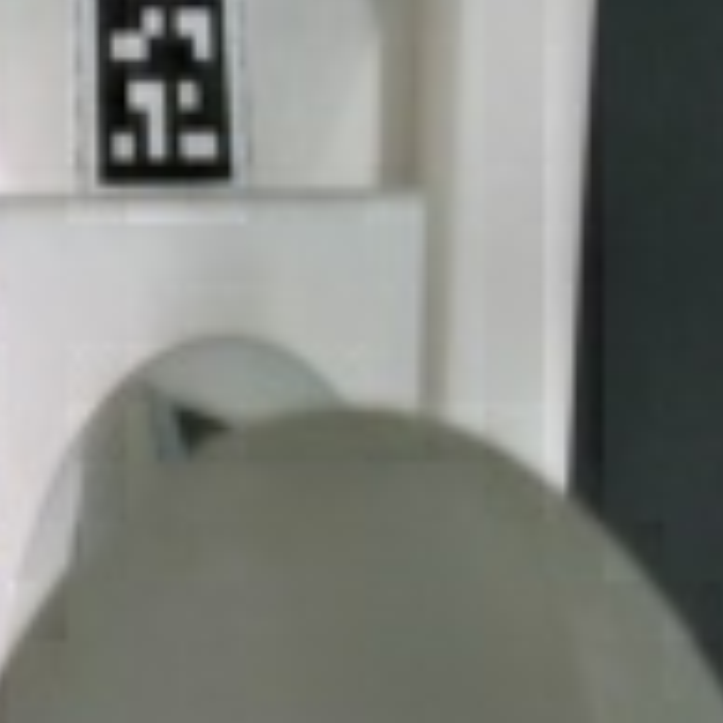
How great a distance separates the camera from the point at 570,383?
0.188 metres

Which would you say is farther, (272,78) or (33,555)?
(272,78)

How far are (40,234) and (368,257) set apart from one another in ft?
0.129

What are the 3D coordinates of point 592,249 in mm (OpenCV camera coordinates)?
(42, -11, 220)

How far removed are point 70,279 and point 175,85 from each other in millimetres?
50

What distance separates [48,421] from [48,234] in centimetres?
1.2

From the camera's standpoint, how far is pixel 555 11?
18.0 cm

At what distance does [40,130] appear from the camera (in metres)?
0.177

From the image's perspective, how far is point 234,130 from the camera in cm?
18.2

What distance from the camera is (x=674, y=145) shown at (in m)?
0.222

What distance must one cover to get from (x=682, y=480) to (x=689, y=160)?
0.034m

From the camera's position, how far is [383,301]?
14.5 cm

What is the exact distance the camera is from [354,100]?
19.1cm

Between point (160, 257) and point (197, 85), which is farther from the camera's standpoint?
point (197, 85)

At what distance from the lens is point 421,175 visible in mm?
194

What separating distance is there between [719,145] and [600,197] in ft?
0.077

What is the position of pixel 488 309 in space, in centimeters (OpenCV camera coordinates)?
(1.9, -0.4, 18.3)

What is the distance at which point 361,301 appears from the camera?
0.474 ft

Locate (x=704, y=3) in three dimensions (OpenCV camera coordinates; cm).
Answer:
(6.1, -3.6, 22.0)

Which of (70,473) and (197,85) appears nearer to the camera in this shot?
(70,473)
